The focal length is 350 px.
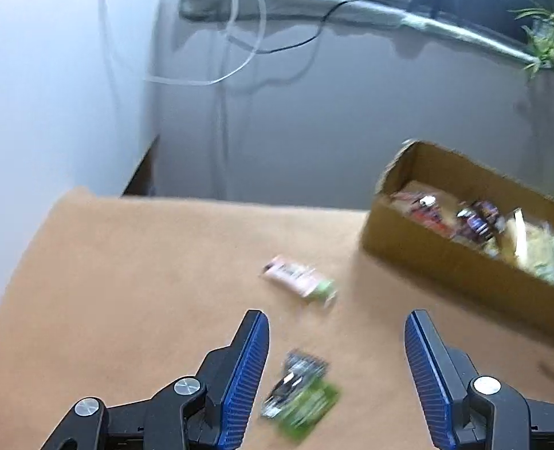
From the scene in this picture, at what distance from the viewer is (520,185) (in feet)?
1.147

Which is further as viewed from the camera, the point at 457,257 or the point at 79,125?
the point at 79,125

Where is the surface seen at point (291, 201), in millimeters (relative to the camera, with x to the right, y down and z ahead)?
(36, -56, 851)

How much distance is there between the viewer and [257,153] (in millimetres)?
771

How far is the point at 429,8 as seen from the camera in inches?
23.83

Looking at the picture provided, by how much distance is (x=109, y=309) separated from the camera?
9.85 inches

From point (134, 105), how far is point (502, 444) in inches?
25.36

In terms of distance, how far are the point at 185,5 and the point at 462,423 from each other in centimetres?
69.7

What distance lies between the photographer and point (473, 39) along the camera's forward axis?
576 mm

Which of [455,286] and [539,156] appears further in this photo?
[539,156]

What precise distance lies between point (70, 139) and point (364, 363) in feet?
1.291

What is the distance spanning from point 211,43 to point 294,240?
19.13 inches

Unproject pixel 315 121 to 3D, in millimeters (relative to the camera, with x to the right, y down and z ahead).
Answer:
(78, -218, 720)

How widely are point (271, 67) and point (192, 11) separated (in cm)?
19.7

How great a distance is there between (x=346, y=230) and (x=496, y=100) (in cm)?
60.6

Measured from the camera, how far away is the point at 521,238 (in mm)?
295

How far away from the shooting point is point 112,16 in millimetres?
388

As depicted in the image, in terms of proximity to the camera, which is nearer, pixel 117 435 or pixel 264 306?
pixel 117 435

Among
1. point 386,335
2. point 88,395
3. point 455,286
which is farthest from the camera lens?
point 455,286

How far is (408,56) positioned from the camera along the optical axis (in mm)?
617

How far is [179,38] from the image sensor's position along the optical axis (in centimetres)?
60.5

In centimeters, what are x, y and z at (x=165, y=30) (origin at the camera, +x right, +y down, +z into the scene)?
(-23.4, -37.4, 59.2)

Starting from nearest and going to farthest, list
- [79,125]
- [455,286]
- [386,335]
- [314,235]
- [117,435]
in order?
[117,435] → [386,335] → [455,286] → [314,235] → [79,125]
